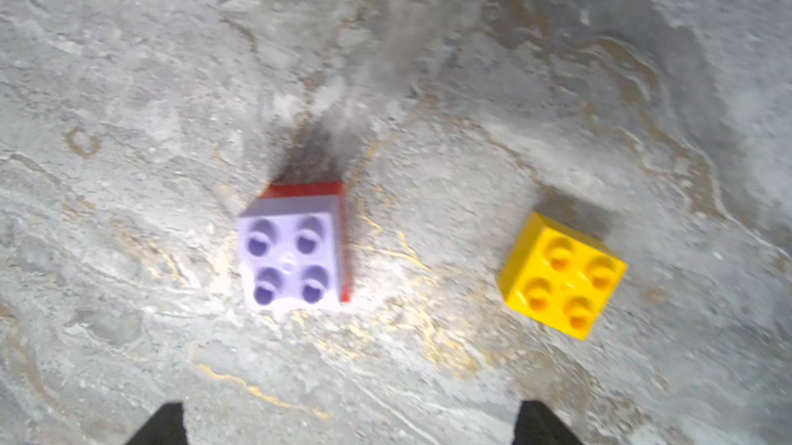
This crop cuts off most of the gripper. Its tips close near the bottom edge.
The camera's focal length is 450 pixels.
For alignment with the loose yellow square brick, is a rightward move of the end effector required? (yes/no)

yes

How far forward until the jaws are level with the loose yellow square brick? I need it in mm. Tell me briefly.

About 69 mm along the axis.

